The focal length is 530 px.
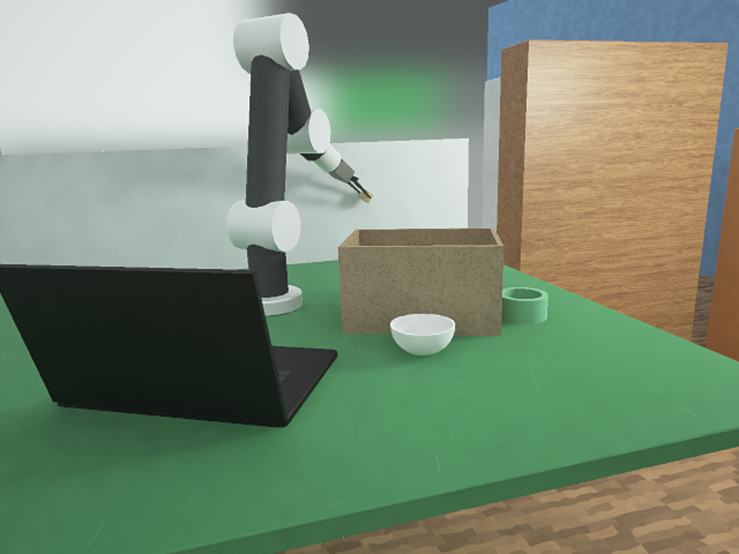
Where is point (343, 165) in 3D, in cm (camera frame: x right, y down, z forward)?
(-7.2, -30.7, 145.5)

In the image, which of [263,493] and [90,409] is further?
[90,409]

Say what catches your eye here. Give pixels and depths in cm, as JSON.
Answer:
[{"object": "bowl", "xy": [423, 327], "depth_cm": 96.5}, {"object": "laptop", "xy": [159, 343], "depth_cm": 66.0}]

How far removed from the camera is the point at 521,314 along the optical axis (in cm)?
103.2

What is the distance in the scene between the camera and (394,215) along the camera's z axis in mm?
1673

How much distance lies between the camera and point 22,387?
835mm

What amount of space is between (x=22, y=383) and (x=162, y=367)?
0.339 metres

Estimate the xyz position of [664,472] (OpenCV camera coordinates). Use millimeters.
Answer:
(975, 647, 1744)

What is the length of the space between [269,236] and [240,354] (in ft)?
1.593

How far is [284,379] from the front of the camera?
2.632 ft

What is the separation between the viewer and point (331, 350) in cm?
90.8

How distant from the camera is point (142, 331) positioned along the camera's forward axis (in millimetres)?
657

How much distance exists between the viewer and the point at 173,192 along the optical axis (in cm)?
148.1

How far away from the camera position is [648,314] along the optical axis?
221.1 centimetres

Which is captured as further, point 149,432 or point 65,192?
point 65,192

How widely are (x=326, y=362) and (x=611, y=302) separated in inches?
65.53

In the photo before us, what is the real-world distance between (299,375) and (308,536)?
1.029ft

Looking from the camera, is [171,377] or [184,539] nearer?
[184,539]
